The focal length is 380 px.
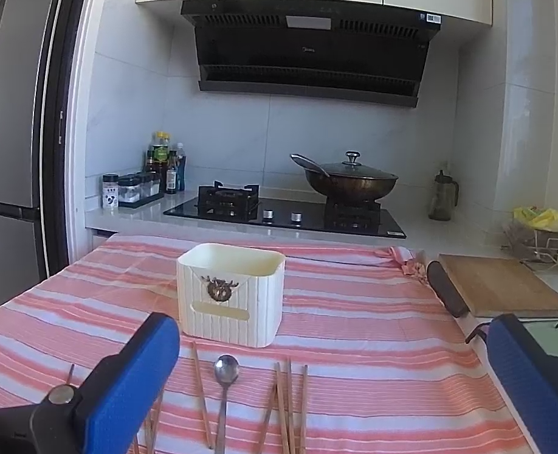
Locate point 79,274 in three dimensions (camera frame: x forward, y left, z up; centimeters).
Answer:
(77.7, 46.7, -11.3)

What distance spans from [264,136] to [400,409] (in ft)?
4.23

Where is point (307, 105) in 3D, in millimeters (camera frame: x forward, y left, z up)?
(1486, -110, 500)

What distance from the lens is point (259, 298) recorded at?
55.4cm

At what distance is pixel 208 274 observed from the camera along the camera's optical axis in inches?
22.00

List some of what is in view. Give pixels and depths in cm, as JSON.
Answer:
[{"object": "cutting board", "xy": [506, 285], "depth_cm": 64.6}]

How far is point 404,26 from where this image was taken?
103.1 centimetres

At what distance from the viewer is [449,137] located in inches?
55.80

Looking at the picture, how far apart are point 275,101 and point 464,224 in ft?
2.95

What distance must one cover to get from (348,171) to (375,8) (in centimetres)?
54.7

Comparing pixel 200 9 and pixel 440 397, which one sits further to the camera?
pixel 200 9

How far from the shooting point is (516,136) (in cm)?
93.3

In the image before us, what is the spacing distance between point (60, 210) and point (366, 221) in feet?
3.23

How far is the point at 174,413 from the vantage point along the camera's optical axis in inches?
16.02

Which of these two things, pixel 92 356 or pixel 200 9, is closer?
pixel 92 356

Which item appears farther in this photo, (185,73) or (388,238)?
(185,73)

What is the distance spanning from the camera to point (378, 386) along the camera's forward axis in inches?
18.87

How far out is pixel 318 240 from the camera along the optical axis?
3.289 ft
